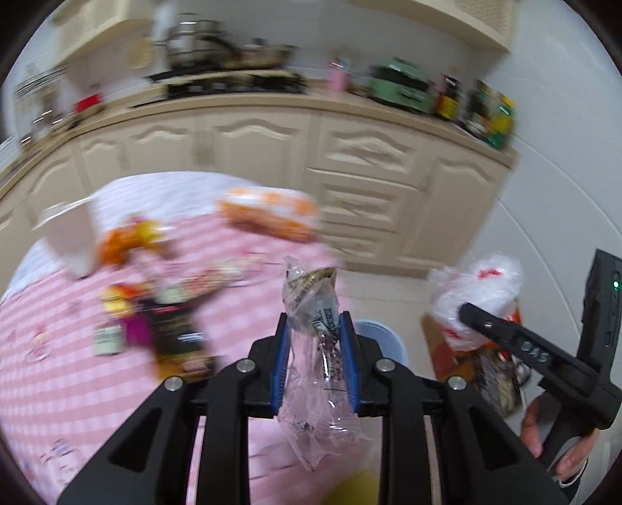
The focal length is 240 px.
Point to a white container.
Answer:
(70,237)

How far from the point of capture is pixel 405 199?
0.873 metres

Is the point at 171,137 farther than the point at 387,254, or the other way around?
the point at 387,254

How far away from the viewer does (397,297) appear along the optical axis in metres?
1.138

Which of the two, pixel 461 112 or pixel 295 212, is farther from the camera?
pixel 461 112

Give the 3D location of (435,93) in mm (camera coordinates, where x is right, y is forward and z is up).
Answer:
(560, 792, 760)

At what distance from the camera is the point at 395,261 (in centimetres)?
113.0

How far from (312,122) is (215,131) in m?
0.340

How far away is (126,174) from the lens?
797 millimetres

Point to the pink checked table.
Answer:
(58, 369)

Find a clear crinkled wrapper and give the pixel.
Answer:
(311, 295)

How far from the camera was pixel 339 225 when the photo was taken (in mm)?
987

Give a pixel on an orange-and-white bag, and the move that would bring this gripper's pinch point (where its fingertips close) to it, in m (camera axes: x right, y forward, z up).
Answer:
(268, 212), offset (-0.047, 0.122, 0.086)

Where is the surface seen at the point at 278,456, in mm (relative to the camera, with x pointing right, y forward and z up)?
(-24, 122, -136)

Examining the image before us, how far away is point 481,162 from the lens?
2.303ft

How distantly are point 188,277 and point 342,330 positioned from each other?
7.24 inches

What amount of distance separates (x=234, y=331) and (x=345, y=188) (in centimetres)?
77.0

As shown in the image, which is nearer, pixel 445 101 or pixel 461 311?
pixel 461 311

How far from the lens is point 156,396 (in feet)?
0.177

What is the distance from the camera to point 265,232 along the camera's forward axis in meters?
0.279
